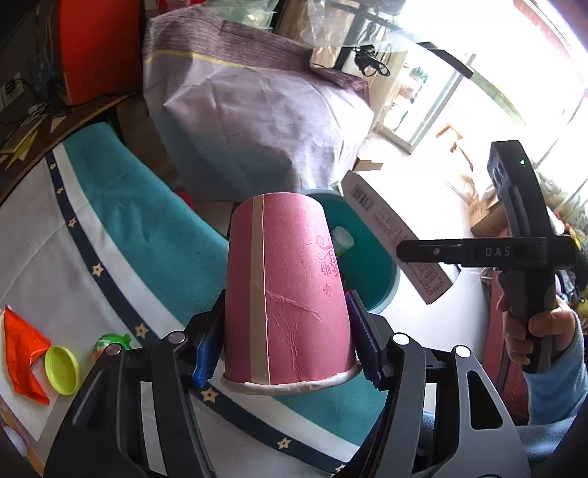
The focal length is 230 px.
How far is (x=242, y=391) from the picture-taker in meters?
0.067

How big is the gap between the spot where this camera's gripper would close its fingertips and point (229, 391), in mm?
125

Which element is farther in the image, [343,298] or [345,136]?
[345,136]

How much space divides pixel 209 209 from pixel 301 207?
0.769 meters

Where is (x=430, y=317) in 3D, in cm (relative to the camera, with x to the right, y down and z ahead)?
(63.6, 35.0, 81.0)

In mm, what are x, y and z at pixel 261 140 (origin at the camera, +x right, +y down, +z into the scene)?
(-46, -175, 375)

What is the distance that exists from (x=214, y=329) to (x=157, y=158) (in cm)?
63.6

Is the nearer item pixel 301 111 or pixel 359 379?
pixel 359 379

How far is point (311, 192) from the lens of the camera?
15.04 inches

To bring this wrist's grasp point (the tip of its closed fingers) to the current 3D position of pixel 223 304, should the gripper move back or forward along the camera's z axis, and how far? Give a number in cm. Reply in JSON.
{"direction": "back", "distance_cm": 3.3}

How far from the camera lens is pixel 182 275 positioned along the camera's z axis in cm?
21.2

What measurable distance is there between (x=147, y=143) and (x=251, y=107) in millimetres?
312

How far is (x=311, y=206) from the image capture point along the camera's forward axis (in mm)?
108

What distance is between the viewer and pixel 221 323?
0.090m

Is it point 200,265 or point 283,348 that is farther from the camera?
point 200,265

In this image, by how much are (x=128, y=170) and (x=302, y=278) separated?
31.1 cm

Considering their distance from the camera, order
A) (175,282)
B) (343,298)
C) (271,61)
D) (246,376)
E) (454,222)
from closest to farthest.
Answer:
(246,376)
(343,298)
(175,282)
(271,61)
(454,222)

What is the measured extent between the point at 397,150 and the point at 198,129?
1.512 metres

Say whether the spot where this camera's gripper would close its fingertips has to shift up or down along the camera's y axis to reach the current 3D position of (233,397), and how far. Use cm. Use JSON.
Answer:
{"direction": "down", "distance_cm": 11.2}

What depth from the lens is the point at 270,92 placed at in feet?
1.358

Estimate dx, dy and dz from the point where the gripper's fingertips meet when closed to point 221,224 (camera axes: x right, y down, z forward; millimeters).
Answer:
(-235, -84, 659)

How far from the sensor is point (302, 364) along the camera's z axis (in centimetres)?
7.0

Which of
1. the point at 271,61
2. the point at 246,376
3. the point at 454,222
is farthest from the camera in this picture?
the point at 454,222

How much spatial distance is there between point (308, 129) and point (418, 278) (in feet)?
1.145

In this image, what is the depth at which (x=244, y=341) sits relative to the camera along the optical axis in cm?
7.7

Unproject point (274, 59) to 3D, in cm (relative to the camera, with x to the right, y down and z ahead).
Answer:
(-3.5, -50.4, 49.0)

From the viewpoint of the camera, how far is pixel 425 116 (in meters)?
1.206
